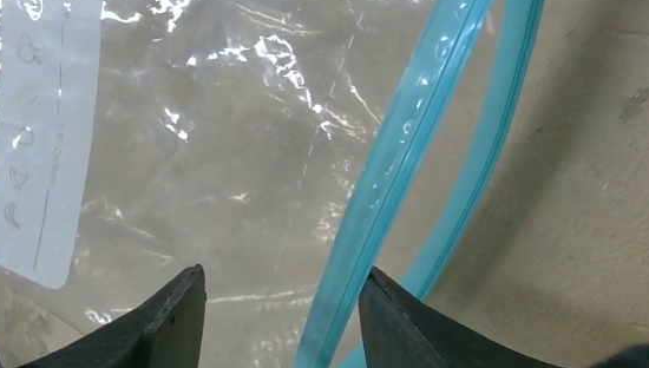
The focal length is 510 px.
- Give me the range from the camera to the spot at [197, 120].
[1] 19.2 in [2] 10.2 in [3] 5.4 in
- [2] 10.2 in
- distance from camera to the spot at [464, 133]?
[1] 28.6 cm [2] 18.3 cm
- [2] 18.3 cm
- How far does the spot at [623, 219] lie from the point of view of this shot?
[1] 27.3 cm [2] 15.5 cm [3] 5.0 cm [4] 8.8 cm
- [2] 15.5 cm
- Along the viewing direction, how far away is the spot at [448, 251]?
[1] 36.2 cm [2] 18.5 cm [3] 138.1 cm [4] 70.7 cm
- [2] 18.5 cm
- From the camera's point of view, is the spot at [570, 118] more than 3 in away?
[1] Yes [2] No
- [1] Yes
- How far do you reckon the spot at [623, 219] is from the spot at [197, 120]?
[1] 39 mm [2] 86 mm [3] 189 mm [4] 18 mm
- [3] 189 mm
